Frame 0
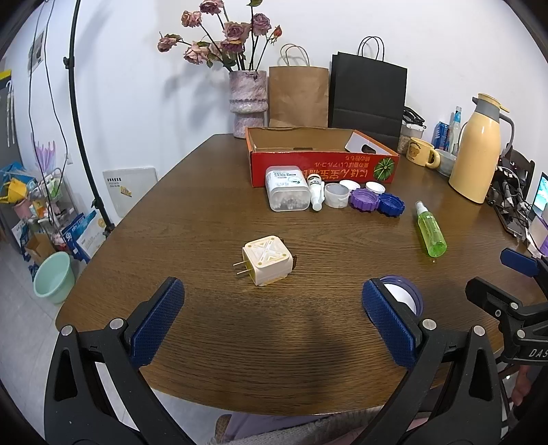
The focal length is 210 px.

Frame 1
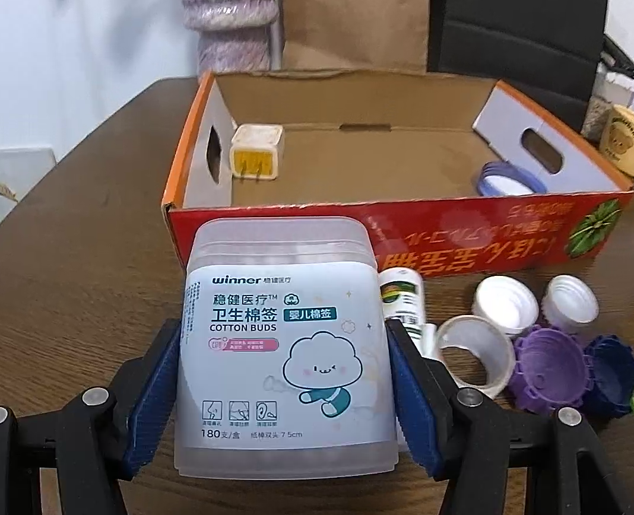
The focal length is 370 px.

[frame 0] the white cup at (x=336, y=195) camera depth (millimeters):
329
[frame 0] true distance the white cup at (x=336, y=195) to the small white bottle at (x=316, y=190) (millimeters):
33
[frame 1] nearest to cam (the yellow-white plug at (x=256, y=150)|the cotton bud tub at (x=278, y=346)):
cotton bud tub
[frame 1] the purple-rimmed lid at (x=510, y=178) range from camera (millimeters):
319
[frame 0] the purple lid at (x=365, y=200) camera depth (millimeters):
332
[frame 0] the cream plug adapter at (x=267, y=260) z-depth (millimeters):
207
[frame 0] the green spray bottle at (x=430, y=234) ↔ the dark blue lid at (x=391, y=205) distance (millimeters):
88
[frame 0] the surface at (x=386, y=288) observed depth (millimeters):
93
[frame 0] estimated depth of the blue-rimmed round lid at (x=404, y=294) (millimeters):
197
